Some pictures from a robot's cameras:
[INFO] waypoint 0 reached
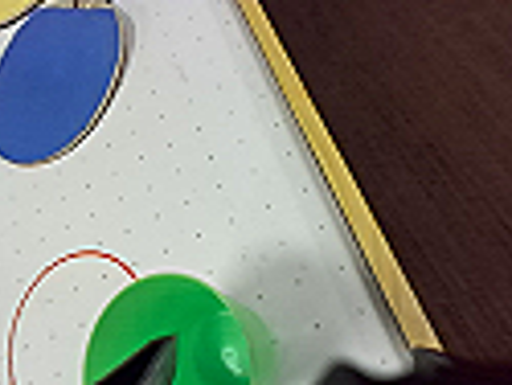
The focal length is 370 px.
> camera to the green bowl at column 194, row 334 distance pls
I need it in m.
The green bowl at column 194, row 334 appears at a camera distance of 0.223 metres.
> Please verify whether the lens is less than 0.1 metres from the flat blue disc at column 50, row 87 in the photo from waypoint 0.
no
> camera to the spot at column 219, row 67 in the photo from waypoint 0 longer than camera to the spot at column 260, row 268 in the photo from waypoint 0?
yes
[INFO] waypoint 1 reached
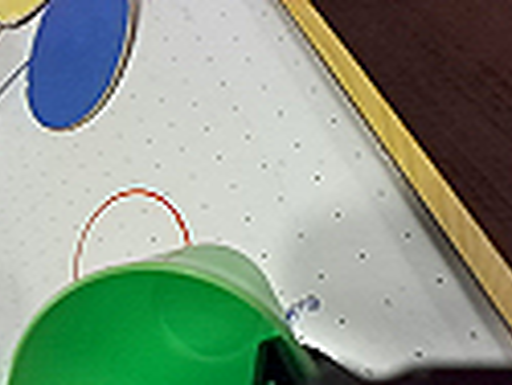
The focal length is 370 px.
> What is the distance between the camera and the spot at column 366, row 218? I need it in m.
From the lens, the spot at column 366, row 218 is about 0.201 metres away.
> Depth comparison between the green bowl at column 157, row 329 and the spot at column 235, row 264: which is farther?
Comparing the spot at column 235, row 264 and the green bowl at column 157, row 329, the more distant object is the green bowl at column 157, row 329.
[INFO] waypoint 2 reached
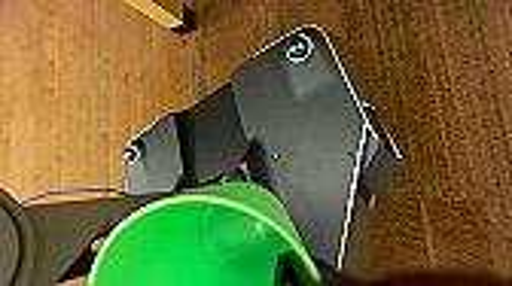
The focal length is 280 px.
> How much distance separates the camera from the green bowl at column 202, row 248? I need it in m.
The green bowl at column 202, row 248 lies at roughly 0.175 metres from the camera.
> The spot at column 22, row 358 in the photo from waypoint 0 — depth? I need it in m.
The distance from the camera to the spot at column 22, row 358 in the photo from waypoint 0 is 0.259 metres.
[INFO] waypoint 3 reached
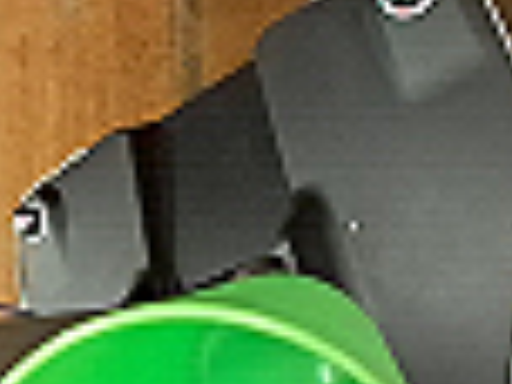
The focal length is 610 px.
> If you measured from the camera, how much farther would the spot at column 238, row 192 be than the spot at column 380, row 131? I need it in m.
The distance from the camera to the spot at column 238, row 192 minus the distance to the spot at column 380, row 131 comes out to 0.120 metres.
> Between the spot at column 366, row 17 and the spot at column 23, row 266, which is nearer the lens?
From the camera's viewpoint, the closer of the spot at column 23, row 266 and the spot at column 366, row 17 is the spot at column 366, row 17.
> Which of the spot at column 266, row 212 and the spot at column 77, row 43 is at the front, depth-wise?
Out of the spot at column 266, row 212 and the spot at column 77, row 43, closest to the camera is the spot at column 266, row 212.
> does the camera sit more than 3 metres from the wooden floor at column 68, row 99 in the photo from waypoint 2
no
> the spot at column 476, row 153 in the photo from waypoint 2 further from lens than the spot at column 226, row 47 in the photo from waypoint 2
no
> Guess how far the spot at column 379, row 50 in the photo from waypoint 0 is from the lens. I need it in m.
The estimated depth of the spot at column 379, row 50 in the photo from waypoint 0 from the camera is 1.132 metres.
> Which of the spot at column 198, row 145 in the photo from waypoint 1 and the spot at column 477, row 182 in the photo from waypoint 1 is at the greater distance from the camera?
Of the spot at column 198, row 145 in the photo from waypoint 1 and the spot at column 477, row 182 in the photo from waypoint 1, the one sitting further away is the spot at column 477, row 182 in the photo from waypoint 1.
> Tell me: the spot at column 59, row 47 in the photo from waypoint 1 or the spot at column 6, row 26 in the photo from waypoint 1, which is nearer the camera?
Measured from the camera, the closer of the spot at column 59, row 47 in the photo from waypoint 1 and the spot at column 6, row 26 in the photo from waypoint 1 is the spot at column 59, row 47 in the photo from waypoint 1.
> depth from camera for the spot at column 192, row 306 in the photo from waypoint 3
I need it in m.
Along the camera's viewing axis, the spot at column 192, row 306 in the photo from waypoint 3 is 0.130 metres out.
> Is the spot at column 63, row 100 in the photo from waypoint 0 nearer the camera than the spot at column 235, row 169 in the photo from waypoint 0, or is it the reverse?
Of the two, the spot at column 63, row 100 in the photo from waypoint 0 and the spot at column 235, row 169 in the photo from waypoint 0, the one nearest the camera is the spot at column 235, row 169 in the photo from waypoint 0.
